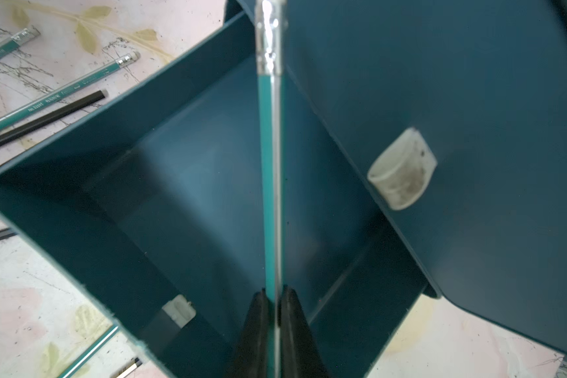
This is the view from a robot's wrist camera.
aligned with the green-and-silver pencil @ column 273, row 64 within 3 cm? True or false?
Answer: False.
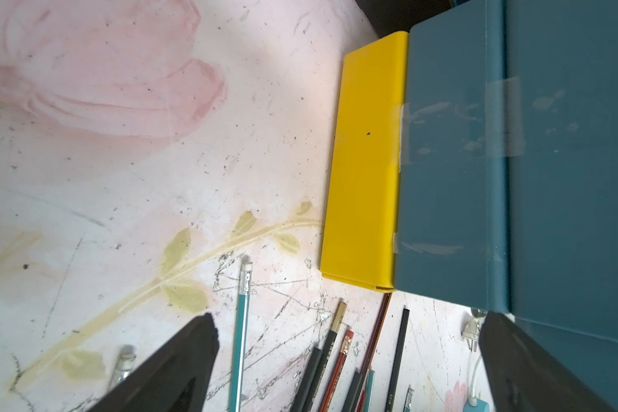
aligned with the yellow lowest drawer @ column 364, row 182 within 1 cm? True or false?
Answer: False.
